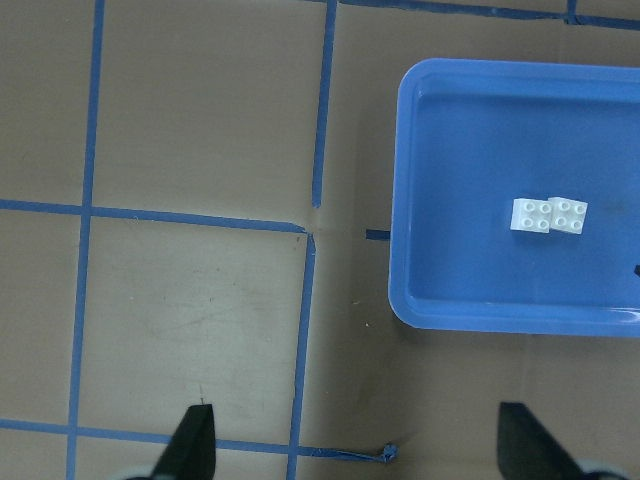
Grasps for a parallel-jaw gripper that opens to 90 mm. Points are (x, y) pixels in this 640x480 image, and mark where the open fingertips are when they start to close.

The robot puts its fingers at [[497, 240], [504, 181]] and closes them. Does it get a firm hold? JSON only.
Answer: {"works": false, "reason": "misses"}

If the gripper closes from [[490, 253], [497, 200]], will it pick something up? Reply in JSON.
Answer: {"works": false, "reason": "misses"}

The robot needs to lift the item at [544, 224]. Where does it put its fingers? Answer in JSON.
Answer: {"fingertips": [[544, 242], [545, 188]]}

